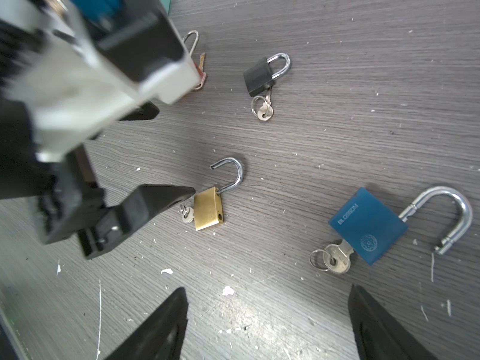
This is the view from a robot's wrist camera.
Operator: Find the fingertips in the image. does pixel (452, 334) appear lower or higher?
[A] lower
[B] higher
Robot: [A] lower
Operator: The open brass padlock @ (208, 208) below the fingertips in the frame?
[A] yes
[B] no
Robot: [B] no
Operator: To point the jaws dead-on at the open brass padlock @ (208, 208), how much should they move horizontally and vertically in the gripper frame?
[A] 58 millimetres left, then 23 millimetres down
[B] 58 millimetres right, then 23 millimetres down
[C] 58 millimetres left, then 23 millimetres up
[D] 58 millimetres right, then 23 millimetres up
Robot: [A] 58 millimetres left, then 23 millimetres down
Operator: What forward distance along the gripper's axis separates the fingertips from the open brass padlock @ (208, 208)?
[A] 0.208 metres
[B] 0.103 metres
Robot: [B] 0.103 metres
